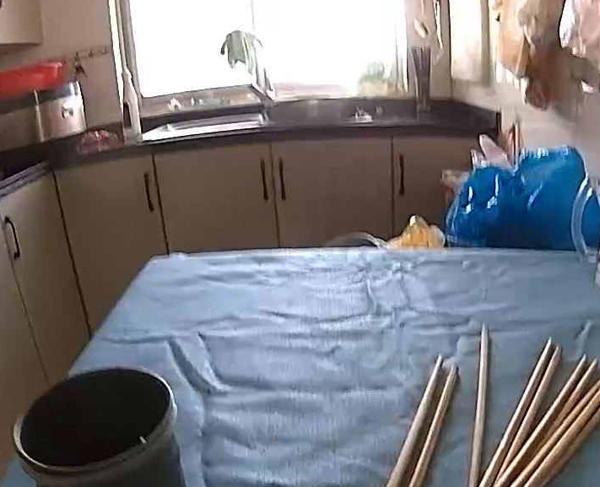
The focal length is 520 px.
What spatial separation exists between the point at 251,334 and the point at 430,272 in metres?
0.25

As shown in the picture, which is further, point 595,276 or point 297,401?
point 595,276

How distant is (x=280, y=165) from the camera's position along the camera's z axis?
1.61 metres

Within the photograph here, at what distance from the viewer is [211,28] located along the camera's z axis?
2.07 meters

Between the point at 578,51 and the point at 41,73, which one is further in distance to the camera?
the point at 41,73

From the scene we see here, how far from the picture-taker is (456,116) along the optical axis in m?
1.71

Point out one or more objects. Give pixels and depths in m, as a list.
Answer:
- empty dark cylindrical holder (109, 478): 0.196 m

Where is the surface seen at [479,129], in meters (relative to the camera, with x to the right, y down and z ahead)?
(0.557, -0.379, 1.549)

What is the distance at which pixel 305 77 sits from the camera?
83.46 inches

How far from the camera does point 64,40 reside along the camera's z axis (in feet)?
6.46

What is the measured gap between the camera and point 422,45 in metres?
1.91

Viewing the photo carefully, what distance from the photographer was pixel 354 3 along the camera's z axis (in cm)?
201.3

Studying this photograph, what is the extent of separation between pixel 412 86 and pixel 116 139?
44.81 inches

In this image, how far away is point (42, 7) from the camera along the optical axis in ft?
6.27

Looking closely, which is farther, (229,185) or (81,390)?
(229,185)

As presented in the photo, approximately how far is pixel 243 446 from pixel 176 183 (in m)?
1.38

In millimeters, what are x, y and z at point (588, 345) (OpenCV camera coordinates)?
(291, 87, 458)

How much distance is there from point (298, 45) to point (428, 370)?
1909 millimetres
